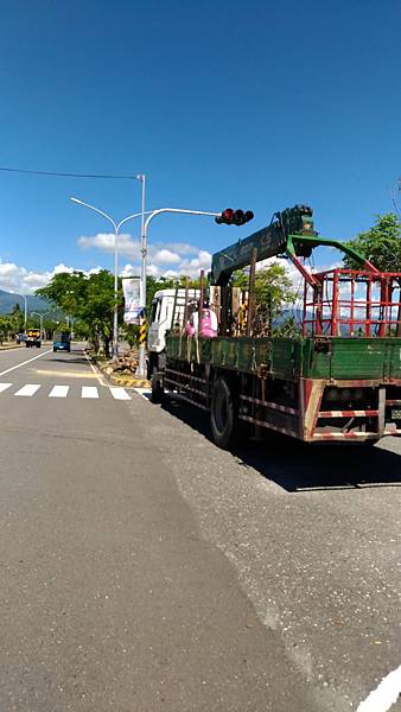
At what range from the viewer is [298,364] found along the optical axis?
6.04m

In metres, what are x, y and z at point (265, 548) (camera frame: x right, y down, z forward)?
(0.54, 1.60, 4.52)

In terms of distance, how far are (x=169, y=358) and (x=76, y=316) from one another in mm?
23401

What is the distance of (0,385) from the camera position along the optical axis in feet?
58.5

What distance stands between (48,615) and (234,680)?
126 centimetres

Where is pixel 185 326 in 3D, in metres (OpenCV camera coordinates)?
(-0.33, -0.64, 11.95)

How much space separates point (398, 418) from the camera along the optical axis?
6.37 m

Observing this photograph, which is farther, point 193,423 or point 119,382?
point 119,382

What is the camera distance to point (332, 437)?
6.09 metres

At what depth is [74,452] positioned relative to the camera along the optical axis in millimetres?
7965

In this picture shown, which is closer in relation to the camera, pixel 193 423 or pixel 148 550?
pixel 148 550

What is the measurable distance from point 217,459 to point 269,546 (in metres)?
3.33

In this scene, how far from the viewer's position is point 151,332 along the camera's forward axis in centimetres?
1546

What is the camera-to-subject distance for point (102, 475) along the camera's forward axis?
6742 millimetres

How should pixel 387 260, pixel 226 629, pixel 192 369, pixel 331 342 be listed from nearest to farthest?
pixel 226 629 < pixel 331 342 < pixel 192 369 < pixel 387 260

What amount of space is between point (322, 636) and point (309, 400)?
2.96 m

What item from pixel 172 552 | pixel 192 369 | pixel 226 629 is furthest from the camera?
pixel 192 369

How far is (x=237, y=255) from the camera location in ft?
33.6

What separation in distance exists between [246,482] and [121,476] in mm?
1532

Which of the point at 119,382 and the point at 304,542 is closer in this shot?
the point at 304,542

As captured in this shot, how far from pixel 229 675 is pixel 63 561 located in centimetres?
180

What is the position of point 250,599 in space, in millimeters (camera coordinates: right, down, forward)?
(335, 1620, 3623)

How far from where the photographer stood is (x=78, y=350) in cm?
6906
